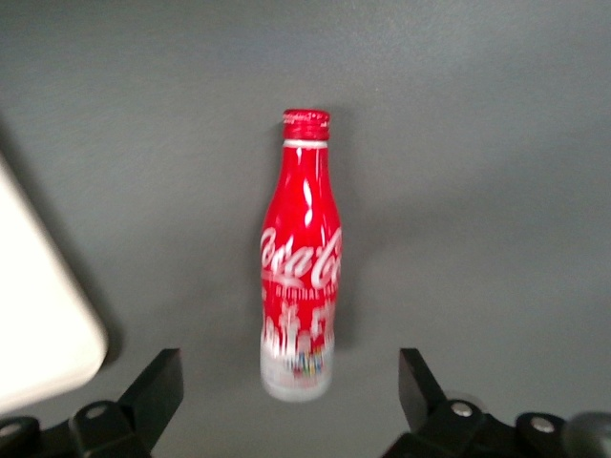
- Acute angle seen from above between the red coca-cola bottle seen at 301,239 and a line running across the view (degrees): 88
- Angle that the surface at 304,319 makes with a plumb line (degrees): 86
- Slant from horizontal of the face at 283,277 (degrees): 23
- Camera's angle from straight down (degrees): 16
